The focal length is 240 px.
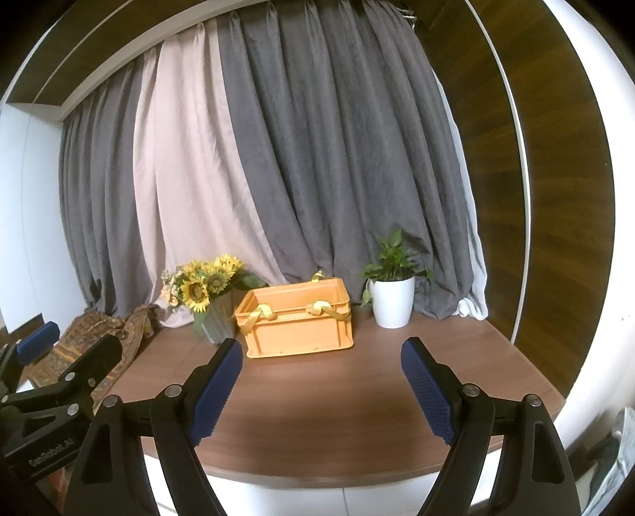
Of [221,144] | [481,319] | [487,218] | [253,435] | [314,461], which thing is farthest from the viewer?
[221,144]

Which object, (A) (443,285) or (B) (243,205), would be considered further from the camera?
(B) (243,205)

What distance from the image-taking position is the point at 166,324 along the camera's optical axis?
0.859m

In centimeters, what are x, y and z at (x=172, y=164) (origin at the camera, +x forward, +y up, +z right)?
(67.4, 38.0, -52.0)

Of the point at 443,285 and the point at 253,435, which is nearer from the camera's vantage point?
the point at 253,435

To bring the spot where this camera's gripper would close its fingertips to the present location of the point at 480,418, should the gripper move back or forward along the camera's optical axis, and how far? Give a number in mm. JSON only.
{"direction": "back", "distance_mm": 75}

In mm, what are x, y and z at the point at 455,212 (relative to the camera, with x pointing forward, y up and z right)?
(591, 169, 375)

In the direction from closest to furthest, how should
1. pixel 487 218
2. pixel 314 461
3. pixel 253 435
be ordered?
1. pixel 314 461
2. pixel 253 435
3. pixel 487 218

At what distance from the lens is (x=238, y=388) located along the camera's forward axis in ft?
1.680

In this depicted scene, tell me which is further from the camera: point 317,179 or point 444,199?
point 317,179

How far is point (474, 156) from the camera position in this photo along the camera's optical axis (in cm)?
54.6

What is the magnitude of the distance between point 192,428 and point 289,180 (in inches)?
29.44

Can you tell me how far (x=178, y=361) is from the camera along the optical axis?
2.047ft

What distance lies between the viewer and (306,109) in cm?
66.7

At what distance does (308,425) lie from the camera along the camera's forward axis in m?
0.396

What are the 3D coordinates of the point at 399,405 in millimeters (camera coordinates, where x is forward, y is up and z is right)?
(412, -258, 153)

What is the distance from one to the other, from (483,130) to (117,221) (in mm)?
1295

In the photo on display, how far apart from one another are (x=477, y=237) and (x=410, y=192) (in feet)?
0.807

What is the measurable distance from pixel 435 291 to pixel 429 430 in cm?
47.7

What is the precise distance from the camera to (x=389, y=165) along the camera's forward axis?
2.084 ft

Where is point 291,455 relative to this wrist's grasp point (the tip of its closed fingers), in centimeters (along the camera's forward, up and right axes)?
(19.9, -27.3, -5.1)

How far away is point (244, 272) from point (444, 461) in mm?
779

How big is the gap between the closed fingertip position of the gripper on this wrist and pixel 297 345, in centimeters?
52.6

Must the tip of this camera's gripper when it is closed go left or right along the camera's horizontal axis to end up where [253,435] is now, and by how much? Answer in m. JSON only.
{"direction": "left", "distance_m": 0.128}

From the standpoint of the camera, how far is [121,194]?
696 millimetres

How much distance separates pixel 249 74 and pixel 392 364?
952 millimetres

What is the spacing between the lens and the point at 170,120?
619mm
